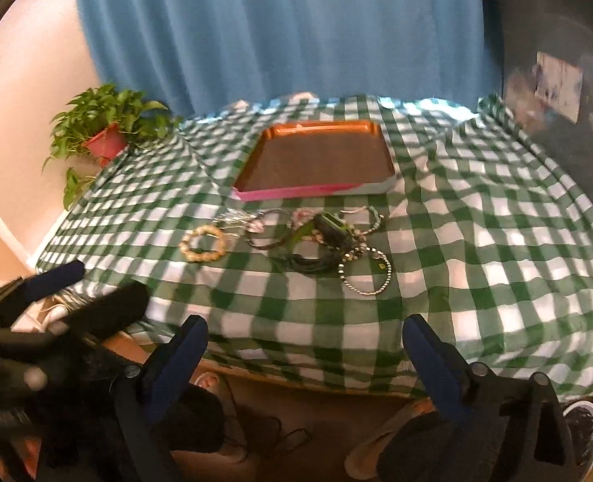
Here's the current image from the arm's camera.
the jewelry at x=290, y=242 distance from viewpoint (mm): 297
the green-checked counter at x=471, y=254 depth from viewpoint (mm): 237
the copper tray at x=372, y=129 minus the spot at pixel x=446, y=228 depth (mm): 218
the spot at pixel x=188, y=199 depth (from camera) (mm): 401
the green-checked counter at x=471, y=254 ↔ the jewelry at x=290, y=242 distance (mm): 214
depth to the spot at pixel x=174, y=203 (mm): 407
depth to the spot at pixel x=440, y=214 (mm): 281
